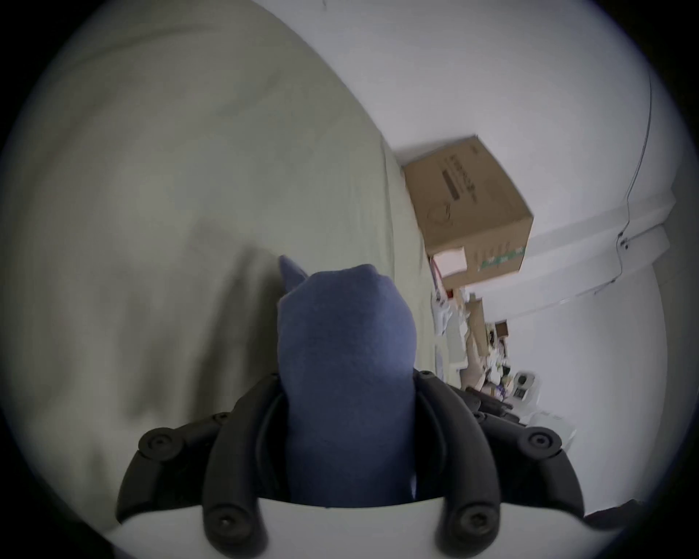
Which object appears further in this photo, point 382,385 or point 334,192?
point 334,192

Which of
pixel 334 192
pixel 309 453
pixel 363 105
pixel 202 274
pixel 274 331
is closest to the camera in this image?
pixel 309 453

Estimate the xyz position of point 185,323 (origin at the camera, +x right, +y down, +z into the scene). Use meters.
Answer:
(-0.080, 0.021, 0.079)

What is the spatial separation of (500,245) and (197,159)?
3.291 ft

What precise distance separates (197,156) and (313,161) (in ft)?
0.486

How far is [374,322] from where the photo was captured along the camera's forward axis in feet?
0.286

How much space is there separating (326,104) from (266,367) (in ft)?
1.515

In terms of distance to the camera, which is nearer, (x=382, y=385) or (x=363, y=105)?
(x=382, y=385)

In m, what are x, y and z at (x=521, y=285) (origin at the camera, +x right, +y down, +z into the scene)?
(2.223, 0.060, 2.087)

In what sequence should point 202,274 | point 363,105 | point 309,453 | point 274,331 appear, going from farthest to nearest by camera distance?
1. point 363,105
2. point 274,331
3. point 202,274
4. point 309,453

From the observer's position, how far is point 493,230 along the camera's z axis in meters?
0.667

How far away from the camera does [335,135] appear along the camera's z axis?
0.308 meters

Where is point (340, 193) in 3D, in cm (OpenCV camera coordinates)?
(-1.3, -11.3, 25.6)

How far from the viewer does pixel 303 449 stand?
6.4 centimetres

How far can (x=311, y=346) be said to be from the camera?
0.084m

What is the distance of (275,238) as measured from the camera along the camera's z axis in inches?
5.67

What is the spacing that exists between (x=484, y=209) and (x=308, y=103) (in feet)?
2.518

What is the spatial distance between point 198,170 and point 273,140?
98 mm

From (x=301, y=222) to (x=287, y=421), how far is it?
0.152 m

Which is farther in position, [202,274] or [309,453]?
[202,274]

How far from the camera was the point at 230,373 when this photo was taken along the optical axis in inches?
3.62

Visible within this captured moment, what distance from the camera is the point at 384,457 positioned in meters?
0.061

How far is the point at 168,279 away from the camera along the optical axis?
75 mm
